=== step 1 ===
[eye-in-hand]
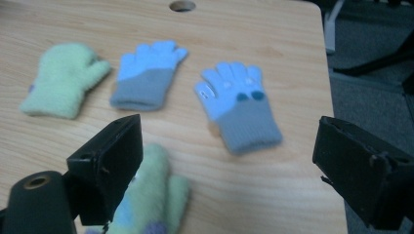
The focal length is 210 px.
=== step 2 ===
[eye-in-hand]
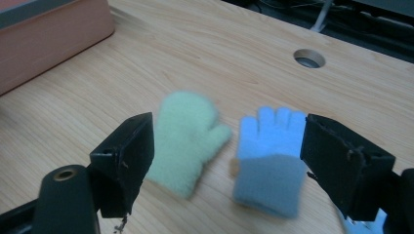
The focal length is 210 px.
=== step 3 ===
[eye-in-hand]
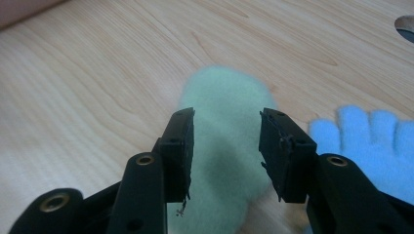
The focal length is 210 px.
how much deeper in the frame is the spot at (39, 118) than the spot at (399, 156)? Around 2.2 cm
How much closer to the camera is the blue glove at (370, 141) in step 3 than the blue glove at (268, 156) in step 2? 7.2 cm
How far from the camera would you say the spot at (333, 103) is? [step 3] Around 16.9 cm
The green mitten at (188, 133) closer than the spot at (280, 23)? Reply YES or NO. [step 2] YES
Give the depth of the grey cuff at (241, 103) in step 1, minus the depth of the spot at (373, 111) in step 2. -3.8 cm
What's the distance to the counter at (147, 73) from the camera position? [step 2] Around 30.4 cm
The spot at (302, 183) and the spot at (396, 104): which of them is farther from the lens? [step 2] The spot at (396, 104)
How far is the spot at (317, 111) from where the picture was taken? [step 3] Around 16.4 cm
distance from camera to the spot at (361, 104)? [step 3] Around 16.9 cm
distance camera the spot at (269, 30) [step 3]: Around 21.0 cm
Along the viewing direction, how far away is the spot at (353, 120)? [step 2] Around 26.1 cm
